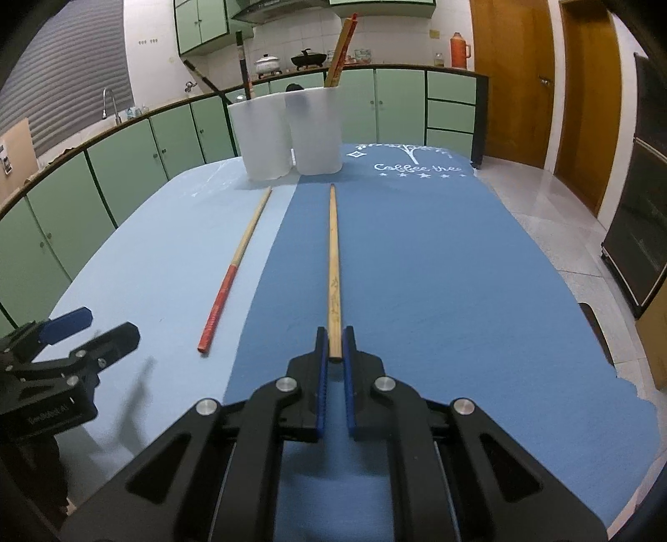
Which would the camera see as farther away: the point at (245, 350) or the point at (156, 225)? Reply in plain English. The point at (156, 225), by depth.
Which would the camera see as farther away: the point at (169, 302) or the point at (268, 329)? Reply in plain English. The point at (169, 302), by depth.
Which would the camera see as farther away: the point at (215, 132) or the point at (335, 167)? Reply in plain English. The point at (215, 132), by depth.
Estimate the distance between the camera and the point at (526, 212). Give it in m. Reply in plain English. That's 1.185 m.
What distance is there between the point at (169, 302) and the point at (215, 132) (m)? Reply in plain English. It's about 2.162 m.
